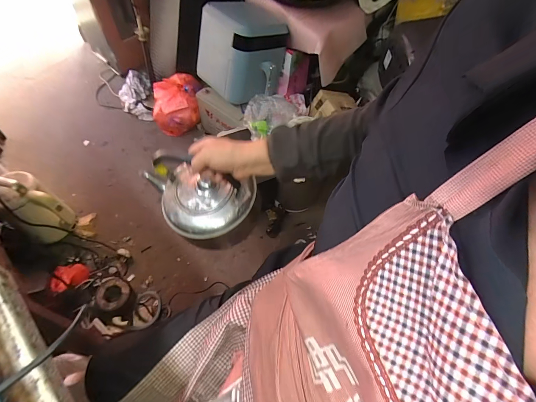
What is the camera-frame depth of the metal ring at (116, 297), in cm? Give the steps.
Edge pixels: (94, 294), (130, 293)
Real size across the view ≈ 12.0 cm
Size in pixels = sqrt((130 - 94)^2 + (294 - 293)^2) = 36 px
Focal length ≈ 300 px
Depth = focal length * real size / size in pixels = 300 * 12.0 / 36 = 100.0 cm
